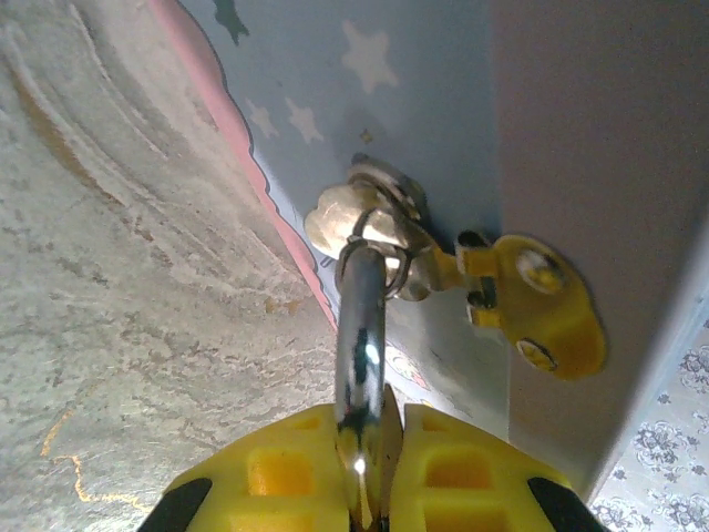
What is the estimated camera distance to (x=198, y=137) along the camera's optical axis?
0.078 metres

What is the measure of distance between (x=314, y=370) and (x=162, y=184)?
2.92 inches

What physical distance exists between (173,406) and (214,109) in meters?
0.066

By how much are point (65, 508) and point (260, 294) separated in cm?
6.0

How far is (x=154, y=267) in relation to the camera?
8.2 centimetres

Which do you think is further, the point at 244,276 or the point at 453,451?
the point at 244,276

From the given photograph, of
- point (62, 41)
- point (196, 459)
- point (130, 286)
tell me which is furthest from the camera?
point (196, 459)

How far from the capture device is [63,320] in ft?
0.244

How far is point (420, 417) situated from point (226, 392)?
0.172 ft

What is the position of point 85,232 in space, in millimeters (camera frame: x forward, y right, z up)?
(71, -45, 6)

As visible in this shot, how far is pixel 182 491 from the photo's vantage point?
60mm

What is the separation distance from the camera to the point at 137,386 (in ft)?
0.295

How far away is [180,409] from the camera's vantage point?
10.1 cm

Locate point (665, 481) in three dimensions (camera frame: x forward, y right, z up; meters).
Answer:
(0.542, 0.385, -0.271)

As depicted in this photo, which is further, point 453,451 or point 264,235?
point 264,235

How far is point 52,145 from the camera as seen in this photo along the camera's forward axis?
0.206 ft

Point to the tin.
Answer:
(332, 67)

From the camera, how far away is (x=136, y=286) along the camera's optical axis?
0.266ft
